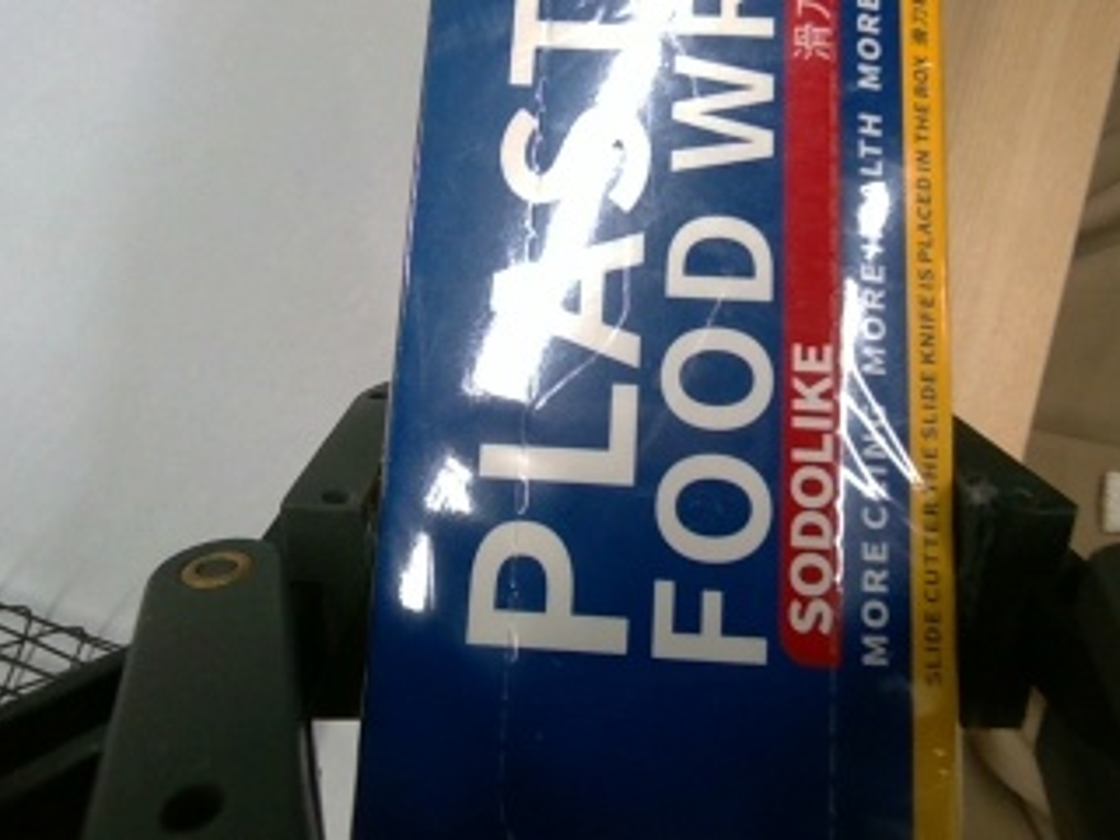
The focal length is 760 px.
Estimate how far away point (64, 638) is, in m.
0.184
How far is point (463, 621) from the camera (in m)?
0.069
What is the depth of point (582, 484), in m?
0.070
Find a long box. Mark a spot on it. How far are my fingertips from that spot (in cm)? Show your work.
Where the fingertips would meet: at (628, 433), depth: about 11.2 cm
Long box: at (659, 435), depth: about 7.1 cm
Forward = object depth - fingertip depth = 7.1 - 11.2 = -4.1 cm
Right of the fingertips: about -0.1 cm
Down from the fingertips: about -0.1 cm
Total distance = sqrt(forward^2 + right^2 + down^2) = sqrt((-4.1)^2 + (-0.1)^2 + (-0.1)^2) = 4.1 cm
